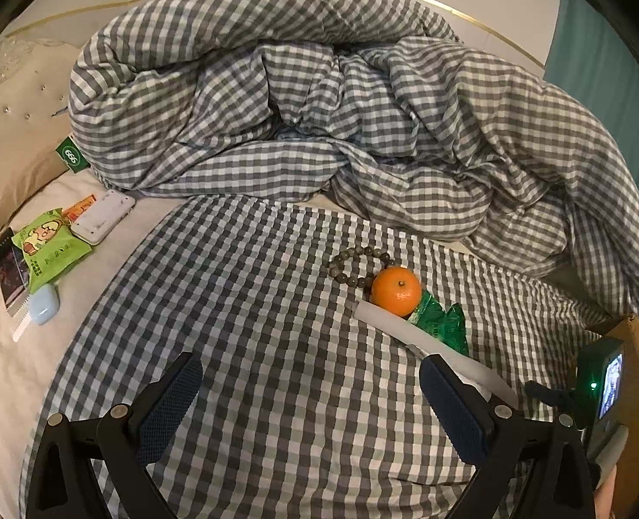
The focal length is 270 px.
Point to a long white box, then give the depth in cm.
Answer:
[431,343], 23.8 cm

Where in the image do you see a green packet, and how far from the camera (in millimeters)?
[443, 323], 254 millimeters

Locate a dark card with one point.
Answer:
[7, 265]

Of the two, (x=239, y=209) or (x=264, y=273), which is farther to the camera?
(x=239, y=209)

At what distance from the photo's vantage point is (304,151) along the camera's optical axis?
34.6cm

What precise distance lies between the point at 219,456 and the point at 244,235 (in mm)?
252

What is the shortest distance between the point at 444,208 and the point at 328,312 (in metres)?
0.236

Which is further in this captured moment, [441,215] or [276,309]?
[441,215]

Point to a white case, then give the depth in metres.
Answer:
(100,218), 0.287 metres

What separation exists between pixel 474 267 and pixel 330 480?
34.7 centimetres

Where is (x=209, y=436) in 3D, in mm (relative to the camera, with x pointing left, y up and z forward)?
(87, -140, 164)

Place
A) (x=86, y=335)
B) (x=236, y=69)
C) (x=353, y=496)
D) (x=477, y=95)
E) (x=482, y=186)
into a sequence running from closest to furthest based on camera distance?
1. (x=353, y=496)
2. (x=86, y=335)
3. (x=477, y=95)
4. (x=236, y=69)
5. (x=482, y=186)

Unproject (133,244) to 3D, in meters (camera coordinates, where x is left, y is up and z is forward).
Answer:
(0.243, 0.025, 0.287)

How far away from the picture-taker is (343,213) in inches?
14.67

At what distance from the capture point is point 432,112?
10.95 inches

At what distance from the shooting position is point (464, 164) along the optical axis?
31.8 cm

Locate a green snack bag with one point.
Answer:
[50, 248]

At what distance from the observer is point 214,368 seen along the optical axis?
205 mm

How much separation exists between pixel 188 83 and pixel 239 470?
433mm

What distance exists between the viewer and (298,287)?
28.8 cm

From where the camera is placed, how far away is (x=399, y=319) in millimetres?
259

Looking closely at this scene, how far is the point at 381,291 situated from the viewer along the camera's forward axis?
272mm

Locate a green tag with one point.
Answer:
(70, 155)
